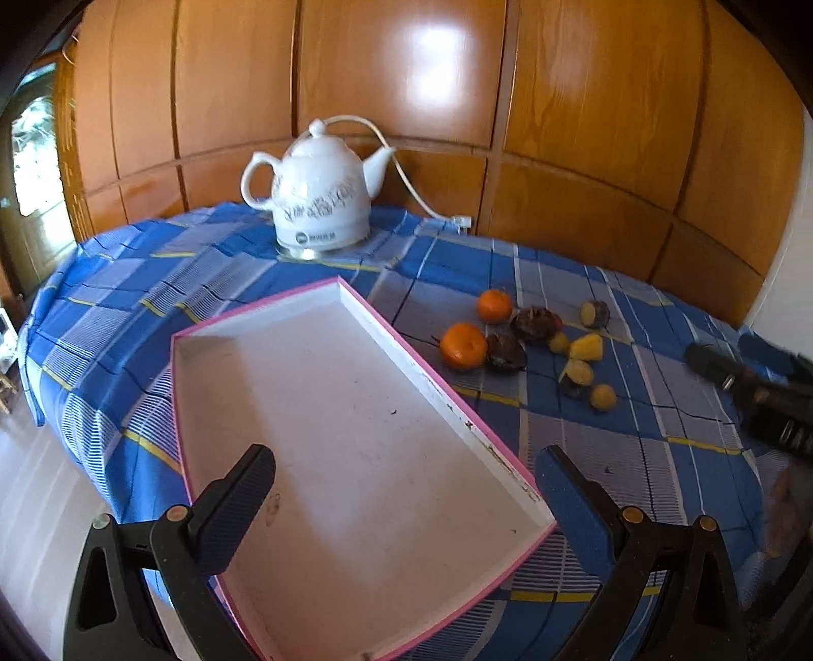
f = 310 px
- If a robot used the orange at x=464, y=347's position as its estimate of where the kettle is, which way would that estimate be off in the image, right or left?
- Right.
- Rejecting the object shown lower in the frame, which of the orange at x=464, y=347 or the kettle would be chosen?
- The kettle.
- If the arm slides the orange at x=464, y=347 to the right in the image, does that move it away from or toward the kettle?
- Away from.
